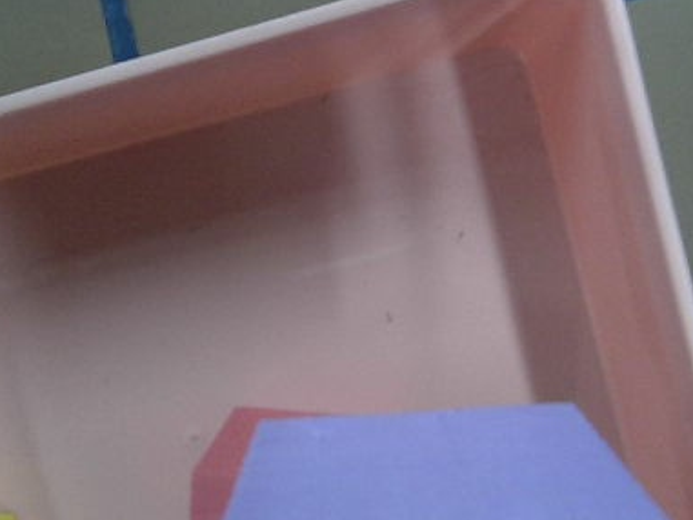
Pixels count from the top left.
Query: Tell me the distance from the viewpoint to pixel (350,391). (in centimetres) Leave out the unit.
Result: 31.4
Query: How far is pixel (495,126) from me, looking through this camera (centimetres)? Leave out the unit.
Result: 29.7
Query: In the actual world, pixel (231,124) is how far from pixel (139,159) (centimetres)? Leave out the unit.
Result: 3.7
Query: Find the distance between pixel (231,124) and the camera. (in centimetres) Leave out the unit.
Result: 30.6
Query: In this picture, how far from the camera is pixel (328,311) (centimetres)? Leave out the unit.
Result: 31.1
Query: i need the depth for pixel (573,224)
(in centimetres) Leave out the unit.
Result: 29.6
